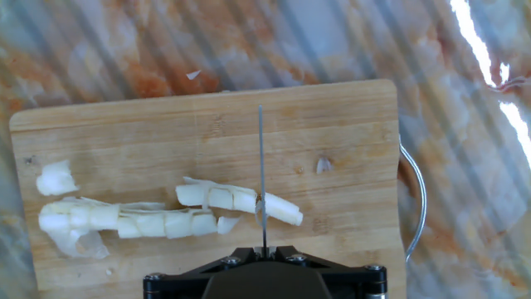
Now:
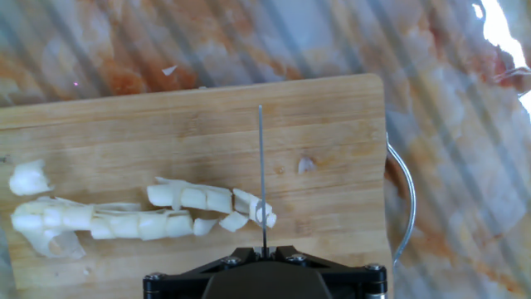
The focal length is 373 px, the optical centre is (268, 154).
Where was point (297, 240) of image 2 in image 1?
[314, 238]
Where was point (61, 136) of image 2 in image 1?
[88, 137]
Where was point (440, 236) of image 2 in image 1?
[448, 233]
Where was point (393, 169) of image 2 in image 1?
[405, 169]
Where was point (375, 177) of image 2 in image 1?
[388, 177]
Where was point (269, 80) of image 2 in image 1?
[288, 85]
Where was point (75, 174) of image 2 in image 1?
[100, 174]
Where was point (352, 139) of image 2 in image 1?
[367, 140]
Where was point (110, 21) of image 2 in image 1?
[137, 26]
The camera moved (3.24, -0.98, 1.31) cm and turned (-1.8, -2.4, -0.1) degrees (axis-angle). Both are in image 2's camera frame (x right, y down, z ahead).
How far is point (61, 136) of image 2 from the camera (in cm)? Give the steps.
In image 1: (88, 137)
Lens distortion: small
Corrected for the turn = (88, 137) rotated by (1.8, 2.4, 0.1) degrees = (107, 125)
Shift in x = 107 - 61 = 46 px
Pixels from centre = 107 - 268 = -161 px
Depth = (focal length * move right - pixels from centre * move ahead) / shift = (373 * 3.24 - (-161) * 1.31) / 46 = (1208.52 - (-210.91)) / 46 = 1419.43 / 46 = 30.9 cm
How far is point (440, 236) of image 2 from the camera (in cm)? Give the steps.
In image 1: (448, 233)
Lens distortion: small
Corrected for the turn = (448, 233) rotated by (1.8, 2.4, 0.1) degrees = (466, 223)
Shift in x = 466 - 440 = 26 px
Pixels from centre = 466 - 268 = 198 px
Depth = (focal length * move right - pixels from centre * move ahead) / shift = (373 * 3.24 - 198 * 1.31) / 26 = (1208.52 - 259.38) / 26 = 949.14 / 26 = 36.5 cm
